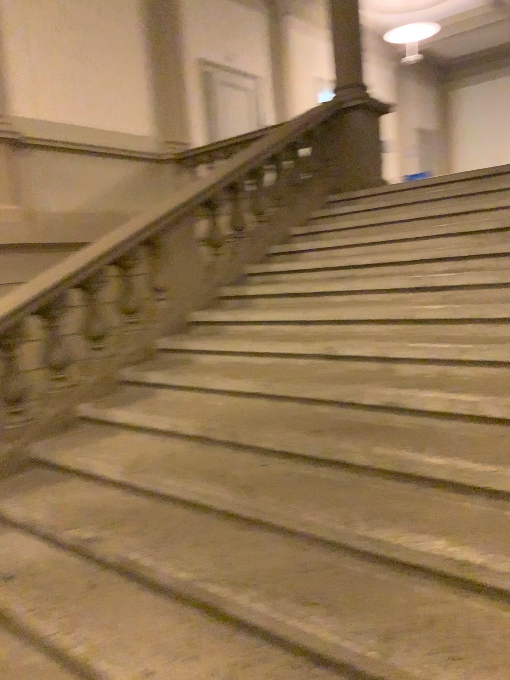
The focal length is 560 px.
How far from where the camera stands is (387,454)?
2.19 metres

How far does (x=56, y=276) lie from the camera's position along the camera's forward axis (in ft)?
11.1

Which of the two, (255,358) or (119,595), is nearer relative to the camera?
(119,595)

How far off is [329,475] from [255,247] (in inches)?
111

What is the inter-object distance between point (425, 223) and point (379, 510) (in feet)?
8.34

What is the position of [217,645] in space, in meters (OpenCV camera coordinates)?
(-0.11, 0.99, 1.79)

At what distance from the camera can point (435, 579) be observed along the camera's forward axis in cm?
173

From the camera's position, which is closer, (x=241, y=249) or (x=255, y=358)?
(x=255, y=358)

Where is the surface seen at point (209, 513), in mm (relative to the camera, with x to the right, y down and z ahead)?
(-178, 730, 2285)

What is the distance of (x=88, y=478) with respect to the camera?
276cm

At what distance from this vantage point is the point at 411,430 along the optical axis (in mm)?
2303

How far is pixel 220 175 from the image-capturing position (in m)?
4.59

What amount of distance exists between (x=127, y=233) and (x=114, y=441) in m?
1.49

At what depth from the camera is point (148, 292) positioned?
405cm

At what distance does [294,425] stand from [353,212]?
106 inches

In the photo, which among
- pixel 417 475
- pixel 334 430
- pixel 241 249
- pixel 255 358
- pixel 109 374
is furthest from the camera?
pixel 241 249

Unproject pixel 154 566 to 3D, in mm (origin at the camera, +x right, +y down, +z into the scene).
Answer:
(-360, 841, 2035)

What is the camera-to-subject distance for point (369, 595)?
1.74 metres

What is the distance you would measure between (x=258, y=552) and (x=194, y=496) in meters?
0.41

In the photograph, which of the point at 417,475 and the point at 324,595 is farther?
the point at 417,475

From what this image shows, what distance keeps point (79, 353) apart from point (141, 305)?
22.6 inches

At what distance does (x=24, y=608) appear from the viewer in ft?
6.90

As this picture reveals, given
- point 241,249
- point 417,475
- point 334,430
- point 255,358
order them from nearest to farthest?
1. point 417,475
2. point 334,430
3. point 255,358
4. point 241,249
